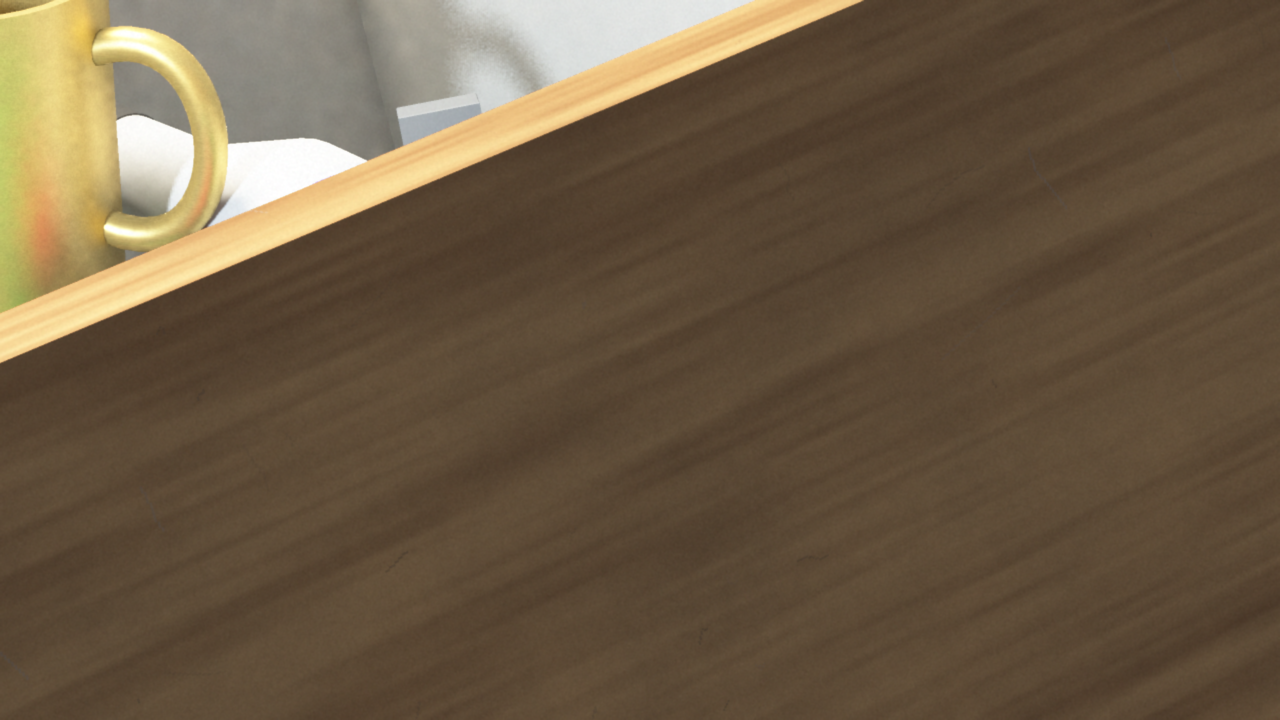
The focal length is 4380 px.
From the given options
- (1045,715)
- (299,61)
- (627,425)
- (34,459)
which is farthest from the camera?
(299,61)

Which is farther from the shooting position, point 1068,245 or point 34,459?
point 1068,245

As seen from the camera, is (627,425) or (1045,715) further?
(1045,715)

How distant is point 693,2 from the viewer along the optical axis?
4.236 ft

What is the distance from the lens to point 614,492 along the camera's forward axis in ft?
2.556

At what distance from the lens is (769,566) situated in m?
0.800

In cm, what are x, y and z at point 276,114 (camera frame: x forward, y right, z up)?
(140.0, -11.6, 7.8)

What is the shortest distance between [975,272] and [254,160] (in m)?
0.465

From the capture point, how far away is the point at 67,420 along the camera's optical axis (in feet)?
2.363

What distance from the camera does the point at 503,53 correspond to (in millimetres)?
1370

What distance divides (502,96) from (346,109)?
6.5 centimetres

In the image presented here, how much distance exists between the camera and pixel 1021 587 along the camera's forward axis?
0.832 meters

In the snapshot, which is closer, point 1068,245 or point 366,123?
point 1068,245

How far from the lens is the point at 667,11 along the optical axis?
1302 mm

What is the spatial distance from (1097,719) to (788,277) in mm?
123

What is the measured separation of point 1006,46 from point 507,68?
23.04 inches

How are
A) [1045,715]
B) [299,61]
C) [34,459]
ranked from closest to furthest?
1. [34,459]
2. [1045,715]
3. [299,61]

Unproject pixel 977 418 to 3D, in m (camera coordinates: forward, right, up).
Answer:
(0.816, 0.063, -0.011)

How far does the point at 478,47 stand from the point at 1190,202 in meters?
0.575

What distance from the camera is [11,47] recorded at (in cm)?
119.3

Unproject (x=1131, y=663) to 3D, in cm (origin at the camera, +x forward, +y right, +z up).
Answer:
(85.0, 9.5, -5.9)

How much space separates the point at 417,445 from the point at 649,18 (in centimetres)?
56.8

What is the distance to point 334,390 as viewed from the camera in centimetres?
74.5
